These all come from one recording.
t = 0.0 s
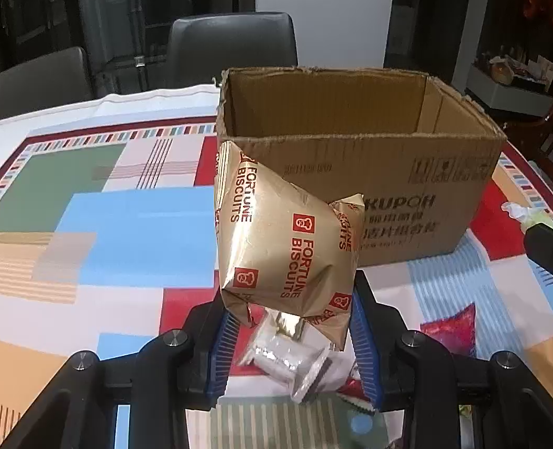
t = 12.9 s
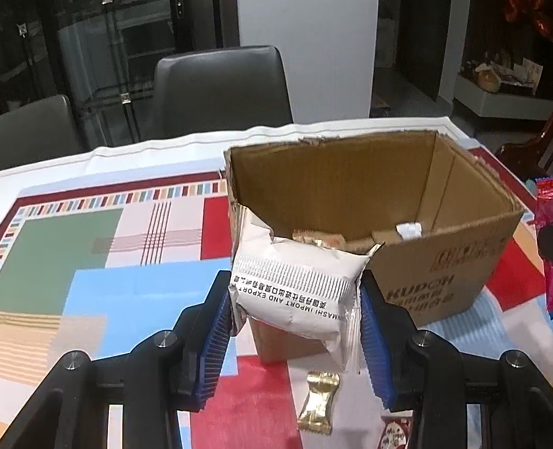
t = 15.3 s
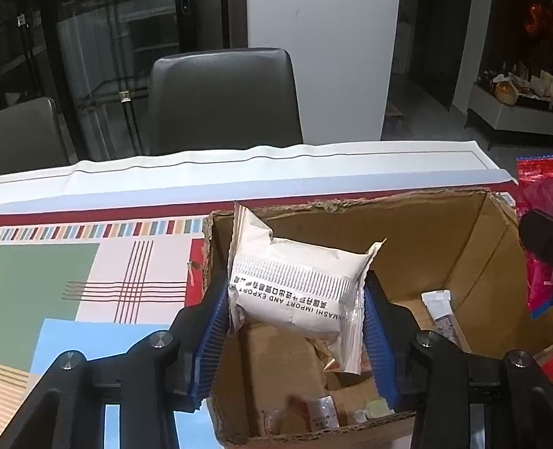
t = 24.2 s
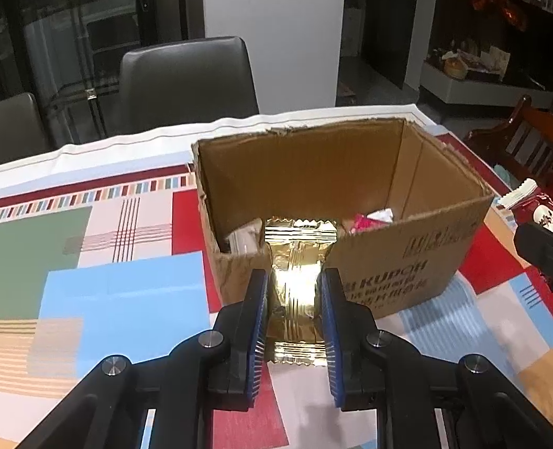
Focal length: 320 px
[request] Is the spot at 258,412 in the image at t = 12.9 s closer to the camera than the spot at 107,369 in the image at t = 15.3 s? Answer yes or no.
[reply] no
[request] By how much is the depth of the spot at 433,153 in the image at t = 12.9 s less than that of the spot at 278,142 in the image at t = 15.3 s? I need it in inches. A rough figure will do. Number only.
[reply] 18
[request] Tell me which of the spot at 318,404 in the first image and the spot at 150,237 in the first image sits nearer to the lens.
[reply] spot at 318,404 in the first image
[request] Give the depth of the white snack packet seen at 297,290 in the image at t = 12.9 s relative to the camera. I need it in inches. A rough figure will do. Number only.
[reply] 4
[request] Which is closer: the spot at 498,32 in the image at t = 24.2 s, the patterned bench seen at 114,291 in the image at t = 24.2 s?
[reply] patterned bench seen at 114,291 in the image at t = 24.2 s
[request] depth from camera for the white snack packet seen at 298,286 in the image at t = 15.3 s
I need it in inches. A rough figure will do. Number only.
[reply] 4
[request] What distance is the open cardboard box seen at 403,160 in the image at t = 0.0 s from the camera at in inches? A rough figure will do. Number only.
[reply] 8
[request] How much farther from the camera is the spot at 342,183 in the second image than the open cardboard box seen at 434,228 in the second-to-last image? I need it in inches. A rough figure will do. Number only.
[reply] 3
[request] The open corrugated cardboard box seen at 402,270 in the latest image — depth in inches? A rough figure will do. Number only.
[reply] 10
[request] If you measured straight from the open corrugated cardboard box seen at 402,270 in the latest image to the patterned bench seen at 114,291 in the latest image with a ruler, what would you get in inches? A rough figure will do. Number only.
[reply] 12
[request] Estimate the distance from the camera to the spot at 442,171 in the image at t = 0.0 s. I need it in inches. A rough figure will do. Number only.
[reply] 9
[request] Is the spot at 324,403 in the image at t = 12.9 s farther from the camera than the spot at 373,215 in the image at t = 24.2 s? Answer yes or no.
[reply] no
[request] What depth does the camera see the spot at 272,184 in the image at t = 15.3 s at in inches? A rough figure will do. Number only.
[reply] 19
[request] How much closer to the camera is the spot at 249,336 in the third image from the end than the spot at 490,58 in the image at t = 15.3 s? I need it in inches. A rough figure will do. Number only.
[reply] 57
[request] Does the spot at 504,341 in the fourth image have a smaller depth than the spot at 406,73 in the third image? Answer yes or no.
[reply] yes
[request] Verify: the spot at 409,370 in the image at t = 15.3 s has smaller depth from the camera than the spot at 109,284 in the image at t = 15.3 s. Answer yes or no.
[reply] yes
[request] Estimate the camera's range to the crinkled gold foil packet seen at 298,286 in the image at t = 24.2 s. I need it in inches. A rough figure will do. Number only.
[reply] 5
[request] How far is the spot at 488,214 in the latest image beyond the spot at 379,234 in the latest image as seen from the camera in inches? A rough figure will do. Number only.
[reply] 9
